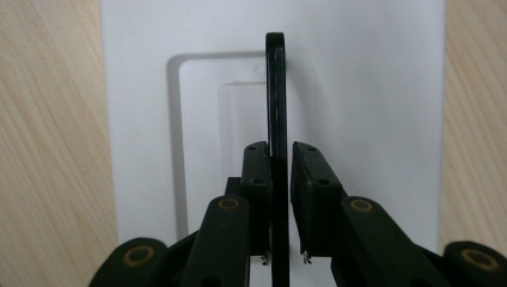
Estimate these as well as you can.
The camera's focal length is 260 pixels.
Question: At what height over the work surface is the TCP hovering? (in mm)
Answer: 50 millimeters

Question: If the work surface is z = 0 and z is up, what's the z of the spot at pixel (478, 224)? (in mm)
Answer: 0 millimeters

